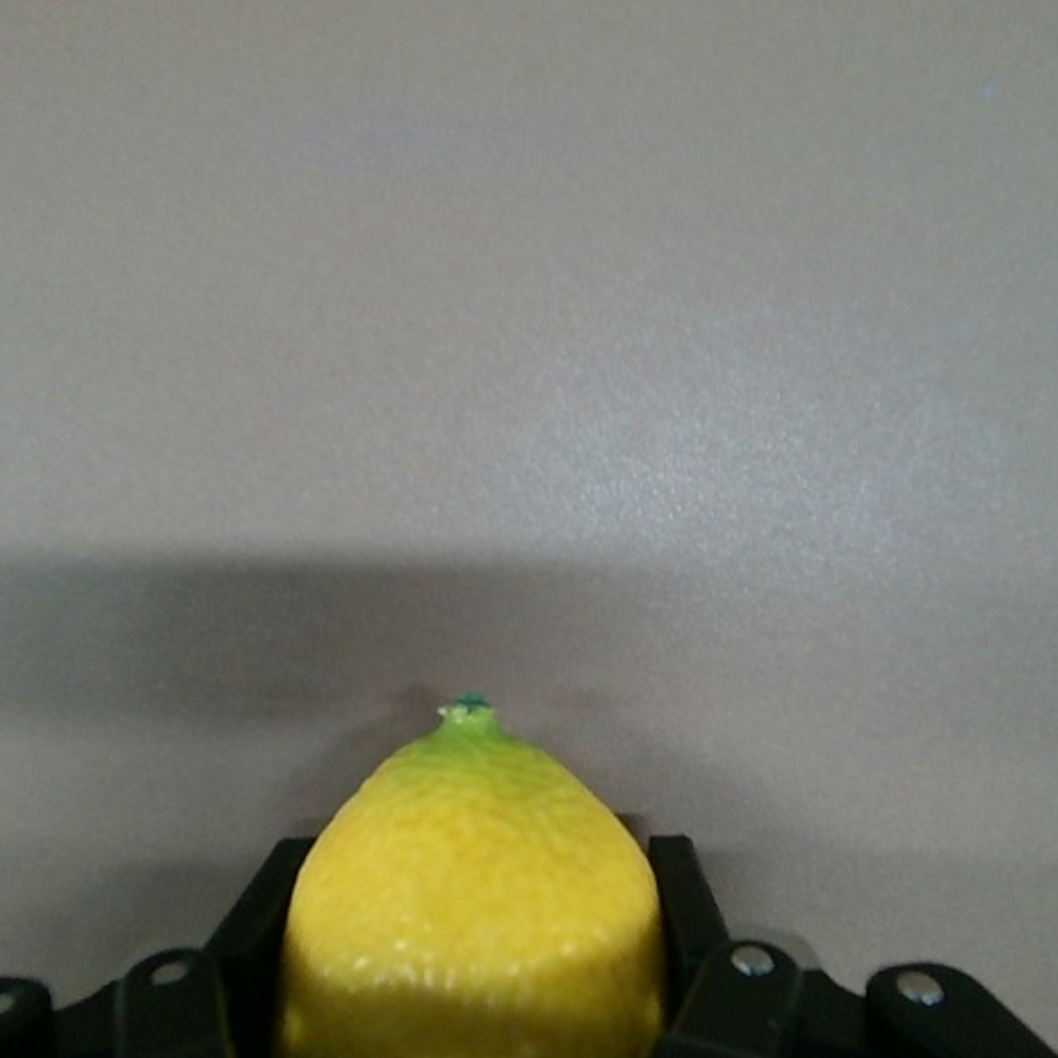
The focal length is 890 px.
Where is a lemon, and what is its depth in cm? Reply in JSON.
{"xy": [475, 951], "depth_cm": 10.9}
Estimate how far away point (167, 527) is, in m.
0.154
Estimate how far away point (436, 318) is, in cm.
15.4
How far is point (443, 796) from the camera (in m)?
0.125
